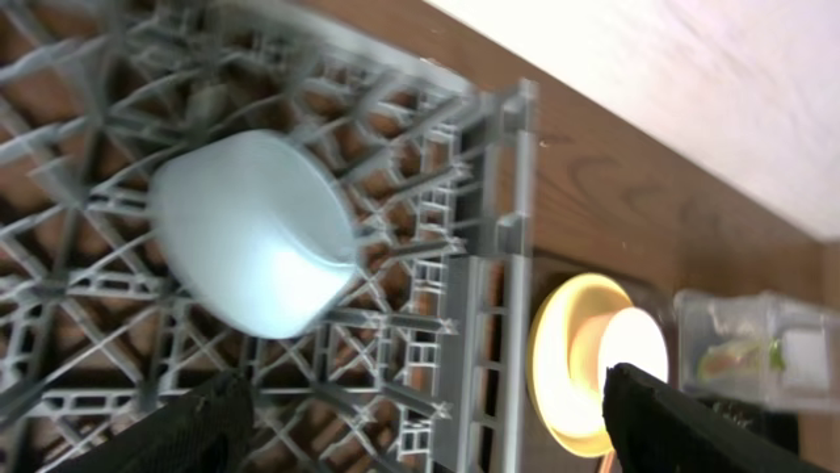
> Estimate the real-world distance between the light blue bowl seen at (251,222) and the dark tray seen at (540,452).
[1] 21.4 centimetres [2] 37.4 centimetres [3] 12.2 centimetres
[2] 37.4 centimetres
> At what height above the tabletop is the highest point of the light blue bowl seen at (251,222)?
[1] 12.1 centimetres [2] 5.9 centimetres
[1] 12.1 centimetres
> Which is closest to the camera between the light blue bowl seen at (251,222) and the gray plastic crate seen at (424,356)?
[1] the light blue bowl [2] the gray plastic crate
[1] the light blue bowl
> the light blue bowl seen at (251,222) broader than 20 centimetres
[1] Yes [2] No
[2] No
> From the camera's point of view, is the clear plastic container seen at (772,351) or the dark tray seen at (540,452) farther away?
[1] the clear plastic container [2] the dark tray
[1] the clear plastic container
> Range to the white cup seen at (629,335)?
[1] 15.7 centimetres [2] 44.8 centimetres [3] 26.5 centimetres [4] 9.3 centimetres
[2] 44.8 centimetres
